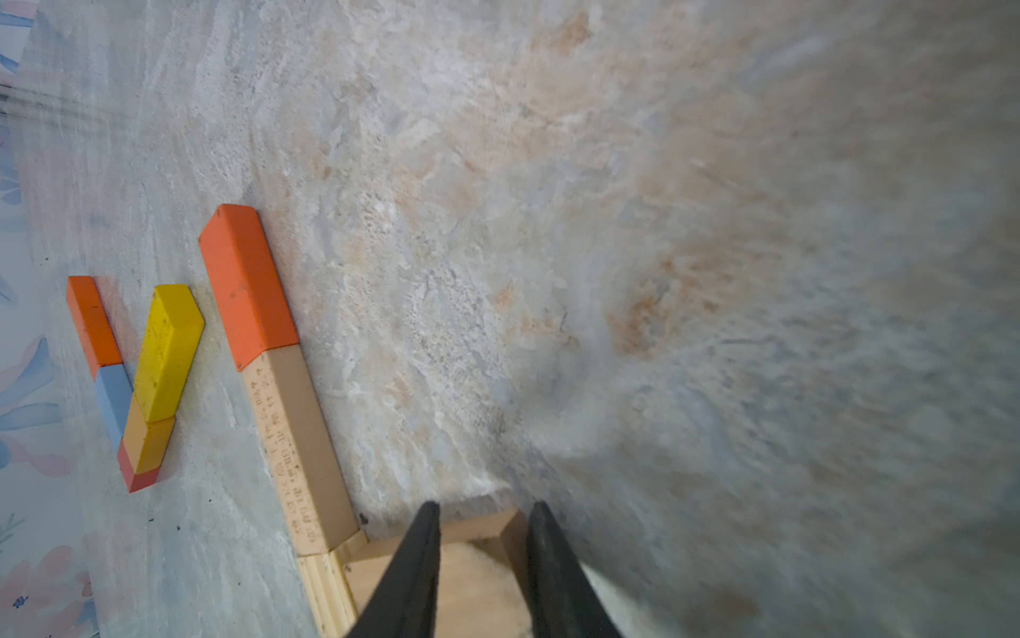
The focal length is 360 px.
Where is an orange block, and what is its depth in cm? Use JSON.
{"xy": [245, 282], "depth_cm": 14.3}
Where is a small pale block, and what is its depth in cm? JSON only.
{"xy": [322, 585], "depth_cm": 13.5}
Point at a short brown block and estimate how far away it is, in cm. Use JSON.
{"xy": [478, 529], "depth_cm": 10.1}
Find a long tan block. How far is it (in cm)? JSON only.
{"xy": [298, 442], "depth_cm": 13.7}
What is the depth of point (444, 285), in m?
0.109
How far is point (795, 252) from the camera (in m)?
0.065
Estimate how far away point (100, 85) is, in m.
0.254
